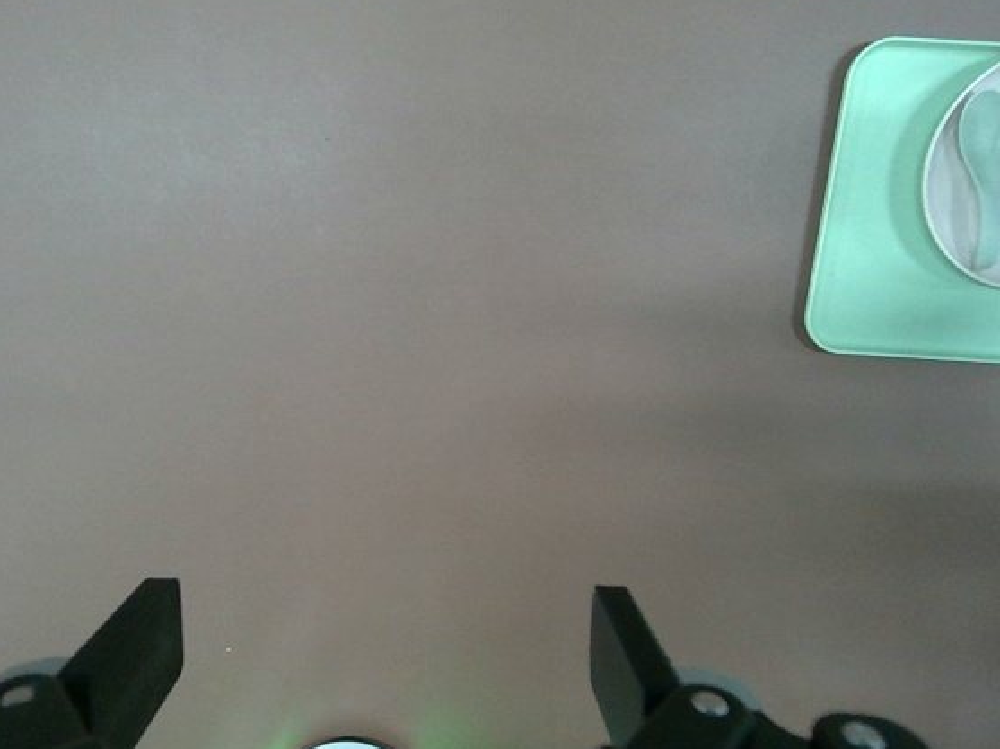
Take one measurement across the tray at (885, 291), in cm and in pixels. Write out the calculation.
True size ≈ 26.5 cm
Edges: (901, 355), (918, 38)
Size in pixels = √((918 − 901)² + (355 − 38)²) = 317 px
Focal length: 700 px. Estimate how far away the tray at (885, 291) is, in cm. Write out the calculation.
Distance = focal length × true size ÷ size in pixels = 700 × 26.5 ÷ 317 = 58.5 cm
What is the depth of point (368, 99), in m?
0.59
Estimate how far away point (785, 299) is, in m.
0.62
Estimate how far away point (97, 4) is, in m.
0.58
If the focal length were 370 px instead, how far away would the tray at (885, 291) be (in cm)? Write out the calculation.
Distance = focal length × true size ÷ size in pixels = 370 × 26.5 ÷ 317 = 30.9 cm
